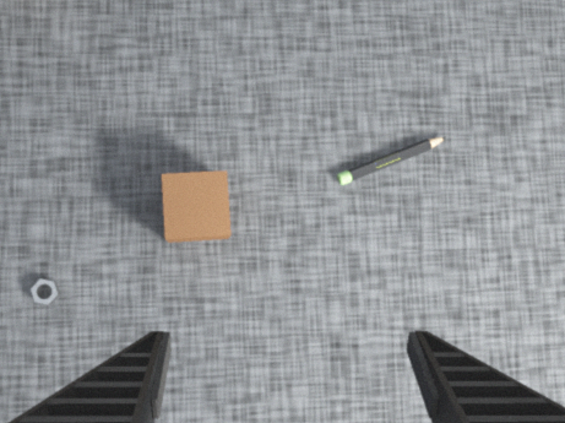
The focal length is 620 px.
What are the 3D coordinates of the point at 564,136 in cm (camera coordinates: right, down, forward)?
(21.5, -5.7, 48.9)

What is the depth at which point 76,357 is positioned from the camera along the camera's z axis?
425mm

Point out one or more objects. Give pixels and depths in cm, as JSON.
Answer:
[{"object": "pencil", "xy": [387, 160], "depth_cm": 46.0}, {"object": "nut", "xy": [37, 288], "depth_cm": 41.9}, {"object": "cube", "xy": [196, 206], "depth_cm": 40.4}]

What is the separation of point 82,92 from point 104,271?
130mm

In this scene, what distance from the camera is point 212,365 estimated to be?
0.437 metres

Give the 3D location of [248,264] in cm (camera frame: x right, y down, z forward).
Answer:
(-2.5, 3.8, 44.7)

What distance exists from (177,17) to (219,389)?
27.1 centimetres

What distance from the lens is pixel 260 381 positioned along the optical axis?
0.440 meters

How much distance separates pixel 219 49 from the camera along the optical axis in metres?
0.461

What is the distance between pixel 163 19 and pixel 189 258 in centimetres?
17.6

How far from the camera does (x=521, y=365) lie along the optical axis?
1.529 ft

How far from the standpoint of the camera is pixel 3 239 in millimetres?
426

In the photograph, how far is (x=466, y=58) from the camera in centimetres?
48.5

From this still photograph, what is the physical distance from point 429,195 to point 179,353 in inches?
8.50

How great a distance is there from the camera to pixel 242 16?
465 mm
